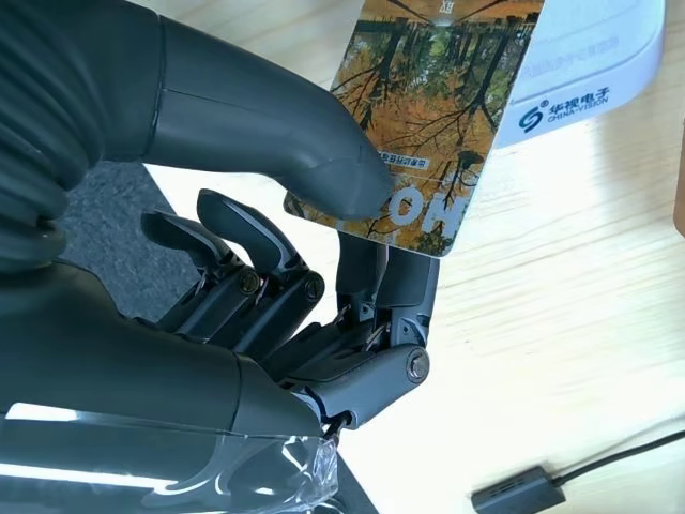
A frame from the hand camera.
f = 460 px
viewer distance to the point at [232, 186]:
24 centimetres
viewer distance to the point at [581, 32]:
16 centimetres
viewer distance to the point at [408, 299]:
13 centimetres
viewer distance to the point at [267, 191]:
25 centimetres
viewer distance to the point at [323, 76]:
22 centimetres
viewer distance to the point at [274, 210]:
25 centimetres
